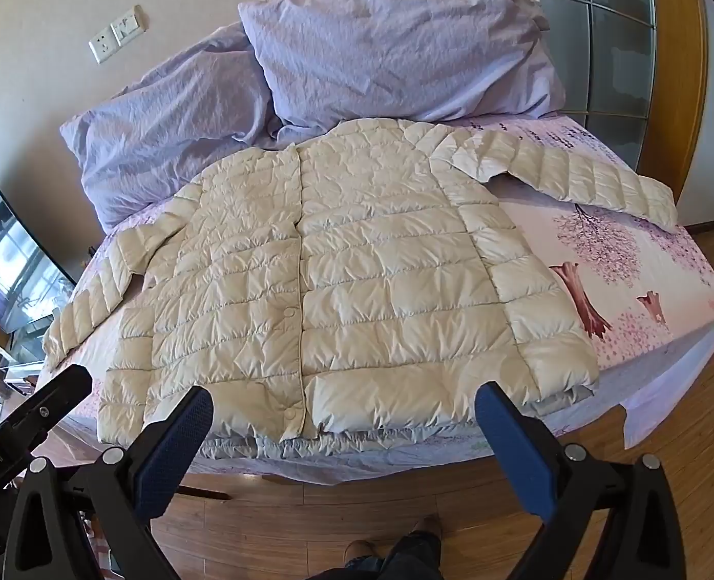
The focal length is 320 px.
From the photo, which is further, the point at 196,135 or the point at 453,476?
the point at 453,476

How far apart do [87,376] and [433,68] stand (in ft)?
2.12

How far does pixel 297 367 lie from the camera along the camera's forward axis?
10.28 inches

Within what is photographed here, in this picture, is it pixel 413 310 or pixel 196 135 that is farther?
pixel 196 135

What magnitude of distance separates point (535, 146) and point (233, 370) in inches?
21.70

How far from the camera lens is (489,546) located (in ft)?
2.08

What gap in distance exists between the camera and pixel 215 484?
92.7 cm

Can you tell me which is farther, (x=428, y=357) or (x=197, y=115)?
(x=197, y=115)

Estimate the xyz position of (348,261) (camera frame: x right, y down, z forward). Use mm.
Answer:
(-9, -29, 325)

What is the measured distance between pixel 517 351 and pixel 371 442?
141 millimetres

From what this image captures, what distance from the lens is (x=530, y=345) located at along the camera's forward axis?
23.4 centimetres

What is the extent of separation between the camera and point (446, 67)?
47.0cm

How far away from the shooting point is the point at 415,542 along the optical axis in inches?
23.23

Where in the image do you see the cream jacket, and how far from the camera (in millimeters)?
(335, 276), 318 millimeters

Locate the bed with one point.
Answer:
(653, 292)

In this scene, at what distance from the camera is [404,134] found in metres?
0.52

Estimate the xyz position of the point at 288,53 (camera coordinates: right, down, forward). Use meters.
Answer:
(-0.125, -0.450, 0.464)

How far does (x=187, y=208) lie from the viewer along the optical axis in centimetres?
52.0

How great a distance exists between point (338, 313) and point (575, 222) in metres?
0.33
